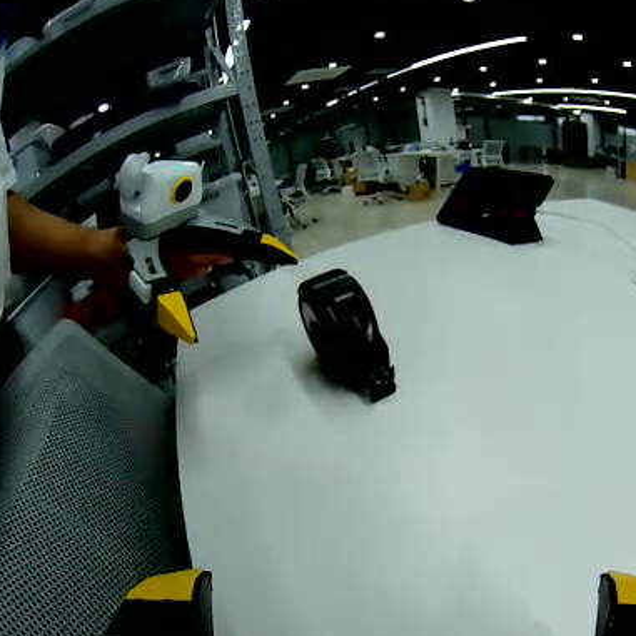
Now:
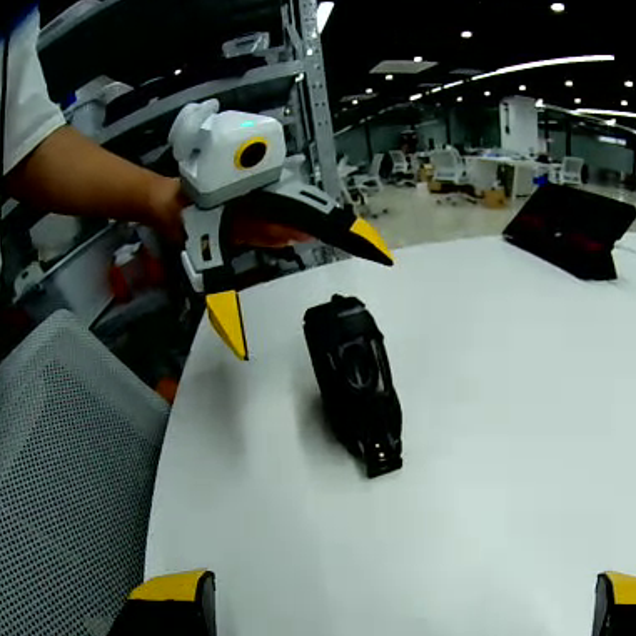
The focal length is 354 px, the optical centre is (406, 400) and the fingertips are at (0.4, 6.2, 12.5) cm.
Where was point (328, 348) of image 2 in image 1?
[326, 302]
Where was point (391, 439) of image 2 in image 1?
[384, 370]
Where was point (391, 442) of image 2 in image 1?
[384, 372]
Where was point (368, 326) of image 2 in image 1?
[354, 284]
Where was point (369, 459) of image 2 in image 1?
[370, 386]
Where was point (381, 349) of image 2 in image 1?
[367, 302]
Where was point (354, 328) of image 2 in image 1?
[340, 285]
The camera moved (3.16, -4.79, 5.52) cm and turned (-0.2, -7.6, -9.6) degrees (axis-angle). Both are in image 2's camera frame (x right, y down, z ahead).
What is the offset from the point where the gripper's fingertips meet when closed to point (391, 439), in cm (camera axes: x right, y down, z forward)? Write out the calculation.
Same point in image 1: (384, 370)
Lens distortion: small
With the camera's turn undone = (384, 370) rotated by (0.2, 7.6, 9.6) degrees = (436, 369)
Parallax in y = 369 - 439 = -70 px
Pixels from centre = 369 - 400 = -31 px
Depth = (focal length * move down - pixels from centre * move ahead) / parallax = (354 * (-4.79) - (-31) * 5.52) / (-70) = (-1695.66 - (-171.12)) / (-70) = -1524.54 / (-70) = 21.8 cm
Right of the camera = (x - centre x) * depth / focal length = (391 - 406) * 21.8 / 354 = -0.9 cm
Down from the camera = (y - centre y) * depth / focal length = (439 - 400) * 21.8 / 354 = 2.4 cm
Offset = (right, down, depth) - fingertips = (-0.9, 2.4, 21.8) - (0.4, 6.2, 12.5) = (-1.3, -3.8, 9.3) cm
Between the fingers? no
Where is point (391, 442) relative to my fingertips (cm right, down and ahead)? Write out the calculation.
Same point in image 1: (384, 372)
Lens distortion: small
With the camera's turn undone = (384, 372) rotated by (0.2, 7.6, 9.6) degrees = (436, 371)
Parallax in y = 371 - 442 = -71 px
Pixels from centre = 371 - 400 = -29 px
Depth = (focal length * move down - pixels from centre * move ahead) / parallax = (354 * (-4.79) - (-29) * 5.52) / (-71) = (-1695.66 - (-160.08)) / (-71) = -1535.58 / (-71) = 21.6 cm
Right of the camera = (x - centre x) * depth / focal length = (391 - 406) * 21.6 / 354 = -0.9 cm
Down from the camera = (y - centre y) * depth / focal length = (442 - 400) * 21.6 / 354 = 2.6 cm
Offset = (right, down, depth) - fingertips = (-0.9, 2.6, 21.6) - (0.4, 6.2, 12.5) = (-1.3, -3.6, 9.1) cm
Between the fingers? no
